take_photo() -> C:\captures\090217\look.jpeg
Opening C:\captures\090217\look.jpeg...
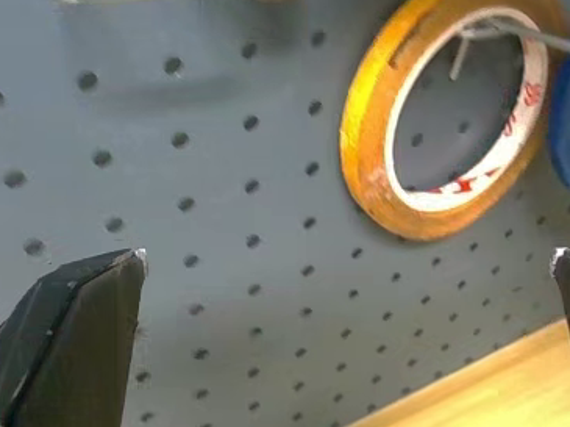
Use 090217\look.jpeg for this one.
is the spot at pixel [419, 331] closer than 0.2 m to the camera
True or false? false
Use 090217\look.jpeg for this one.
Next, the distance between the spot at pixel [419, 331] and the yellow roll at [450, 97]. The distance is about 0.133 m.
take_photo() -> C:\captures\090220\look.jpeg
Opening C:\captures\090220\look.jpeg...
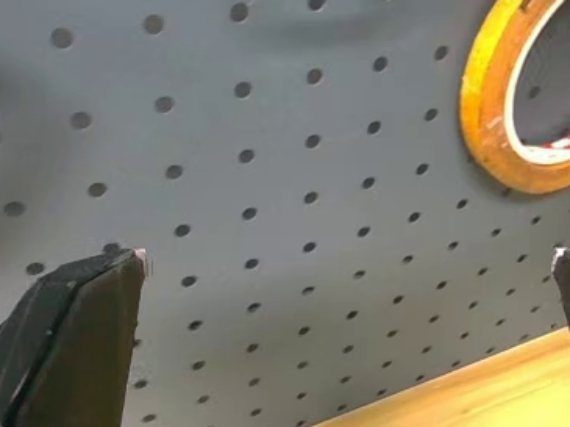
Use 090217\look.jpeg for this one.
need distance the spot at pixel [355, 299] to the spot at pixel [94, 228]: I get 0.126 m.
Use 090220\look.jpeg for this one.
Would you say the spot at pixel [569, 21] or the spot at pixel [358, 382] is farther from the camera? The spot at pixel [358, 382] is further.
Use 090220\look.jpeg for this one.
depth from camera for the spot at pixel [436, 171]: Estimated at 0.243 m.
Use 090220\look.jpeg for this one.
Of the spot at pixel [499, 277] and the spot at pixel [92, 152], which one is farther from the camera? I'd go with the spot at pixel [499, 277].
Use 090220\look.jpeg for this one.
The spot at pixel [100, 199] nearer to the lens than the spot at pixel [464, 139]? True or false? true
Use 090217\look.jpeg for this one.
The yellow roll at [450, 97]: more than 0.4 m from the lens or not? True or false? false
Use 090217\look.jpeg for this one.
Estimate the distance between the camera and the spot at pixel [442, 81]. Roughly 0.230 m.
